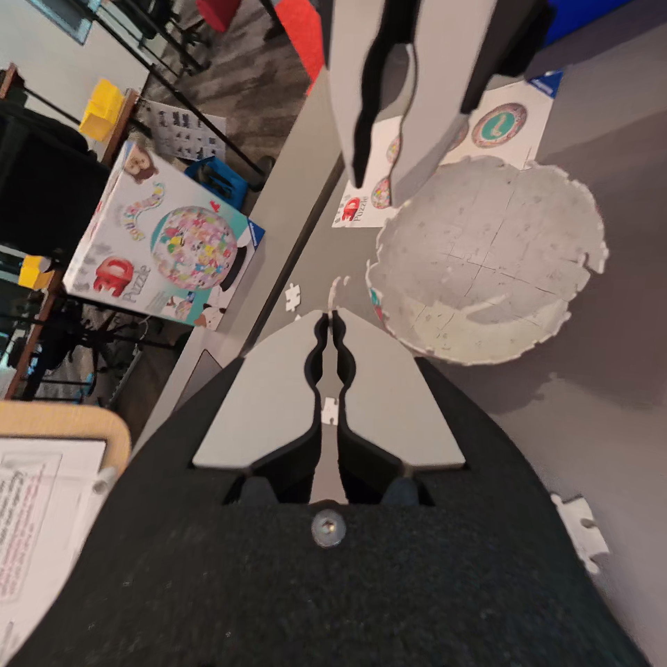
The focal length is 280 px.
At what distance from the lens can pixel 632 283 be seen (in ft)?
0.61

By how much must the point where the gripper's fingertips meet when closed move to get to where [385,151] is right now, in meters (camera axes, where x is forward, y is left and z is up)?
(0.204, -0.066, 0.216)

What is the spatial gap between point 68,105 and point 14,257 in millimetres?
2716

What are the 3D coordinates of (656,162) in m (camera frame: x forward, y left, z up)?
(0.194, -0.225, 0.119)

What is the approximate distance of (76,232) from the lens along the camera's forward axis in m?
1.27

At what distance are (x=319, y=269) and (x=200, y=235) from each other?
18.4cm

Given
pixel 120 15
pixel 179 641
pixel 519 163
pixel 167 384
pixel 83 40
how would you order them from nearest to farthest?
pixel 179 641 < pixel 519 163 < pixel 167 384 < pixel 83 40 < pixel 120 15

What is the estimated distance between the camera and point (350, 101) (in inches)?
5.54

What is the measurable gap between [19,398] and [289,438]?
266.3 cm

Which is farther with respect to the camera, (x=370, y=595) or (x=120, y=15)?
(x=120, y=15)

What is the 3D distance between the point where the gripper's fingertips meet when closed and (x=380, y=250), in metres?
0.09

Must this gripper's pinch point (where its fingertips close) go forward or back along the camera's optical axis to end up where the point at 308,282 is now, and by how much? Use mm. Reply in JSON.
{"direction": "forward", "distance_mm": 230}

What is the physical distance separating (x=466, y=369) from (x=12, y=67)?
399.8 centimetres

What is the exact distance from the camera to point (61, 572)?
0.27 meters

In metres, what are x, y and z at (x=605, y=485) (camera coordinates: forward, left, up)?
(0.172, -0.167, -0.093)

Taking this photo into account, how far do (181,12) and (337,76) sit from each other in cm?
600.5

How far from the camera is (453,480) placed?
0.197ft

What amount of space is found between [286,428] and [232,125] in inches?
117.48

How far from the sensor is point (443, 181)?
0.19 m

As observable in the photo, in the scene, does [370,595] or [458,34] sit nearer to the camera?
[370,595]

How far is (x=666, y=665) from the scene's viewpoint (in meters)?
0.14

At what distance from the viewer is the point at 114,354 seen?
8.160 feet

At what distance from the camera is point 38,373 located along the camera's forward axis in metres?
1.88

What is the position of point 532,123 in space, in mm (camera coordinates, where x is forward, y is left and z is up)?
(250, -178, 188)

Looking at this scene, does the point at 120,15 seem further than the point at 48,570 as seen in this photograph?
Yes

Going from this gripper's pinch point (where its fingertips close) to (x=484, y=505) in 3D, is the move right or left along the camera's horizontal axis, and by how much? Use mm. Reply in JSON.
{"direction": "right", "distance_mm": 31}

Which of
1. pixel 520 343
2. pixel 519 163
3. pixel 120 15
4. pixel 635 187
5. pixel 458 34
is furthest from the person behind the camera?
pixel 120 15
